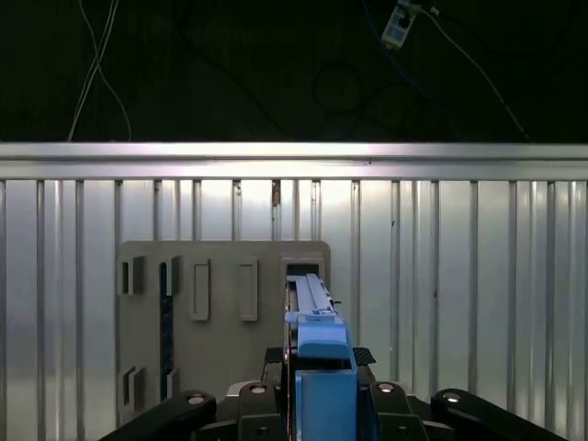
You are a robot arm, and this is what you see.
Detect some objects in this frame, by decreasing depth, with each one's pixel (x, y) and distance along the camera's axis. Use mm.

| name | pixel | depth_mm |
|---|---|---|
| white power strip | [393, 36] | 1178 |
| gray plastic board | [205, 316] | 347 |

